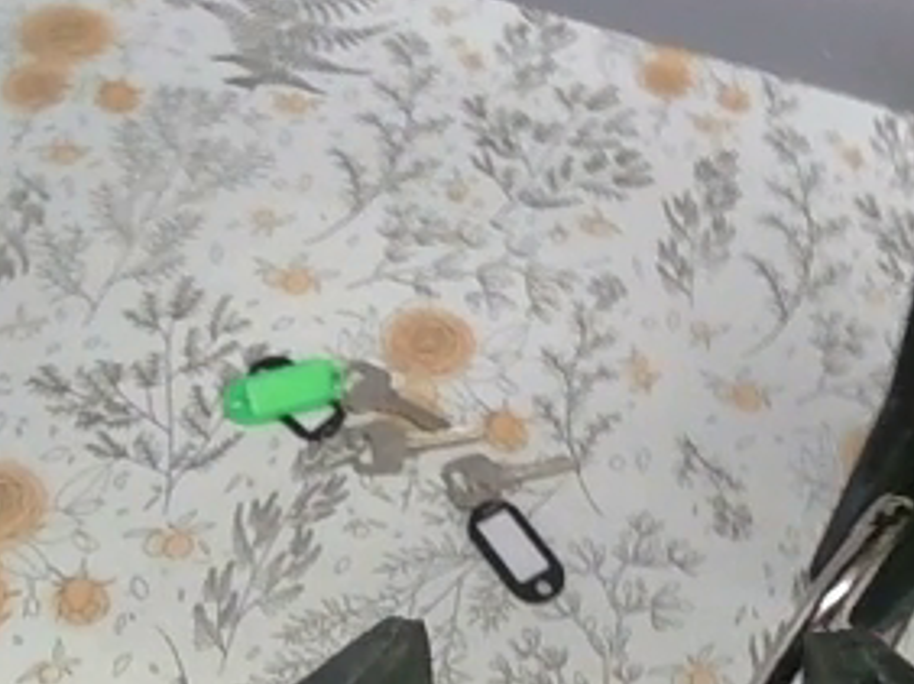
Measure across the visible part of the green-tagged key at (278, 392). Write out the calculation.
Real size ≈ 4.9 cm
Edges: (226, 407), (345, 374)
Apparent size = sqrt((345 - 226)^2 + (407 - 374)^2) = 123 px
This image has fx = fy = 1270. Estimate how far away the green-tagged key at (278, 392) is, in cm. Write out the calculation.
Distance from the camera = focal length * real size / apparent size = 1270 * 4.9 / 123 = 50.6 cm
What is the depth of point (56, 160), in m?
0.570
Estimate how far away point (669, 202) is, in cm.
61.2
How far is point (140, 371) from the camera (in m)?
0.512
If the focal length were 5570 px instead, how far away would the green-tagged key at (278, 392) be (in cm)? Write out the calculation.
Distance from the camera = focal length * real size / apparent size = 5570 * 4.9 / 123 = 221.9 cm
